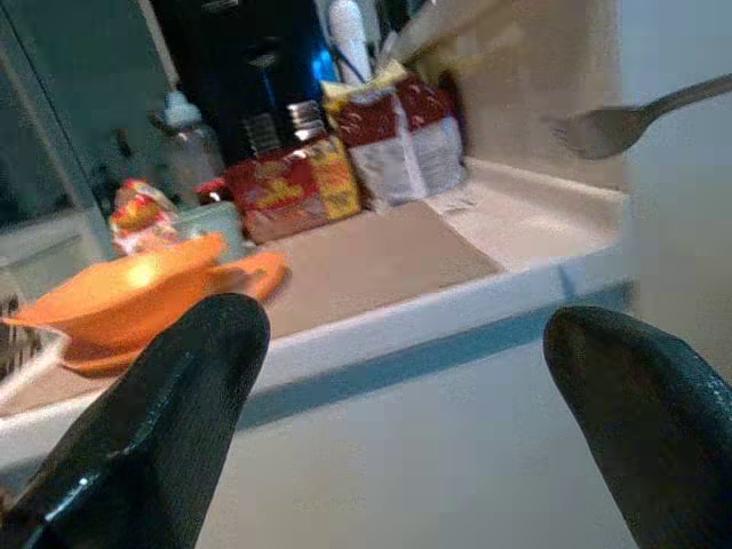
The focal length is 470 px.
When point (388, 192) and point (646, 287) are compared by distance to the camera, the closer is point (646, 287).
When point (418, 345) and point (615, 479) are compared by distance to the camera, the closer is point (615, 479).
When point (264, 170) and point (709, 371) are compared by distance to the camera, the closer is point (709, 371).
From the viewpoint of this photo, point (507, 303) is 29.8cm away.
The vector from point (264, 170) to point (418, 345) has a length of 39.0cm.
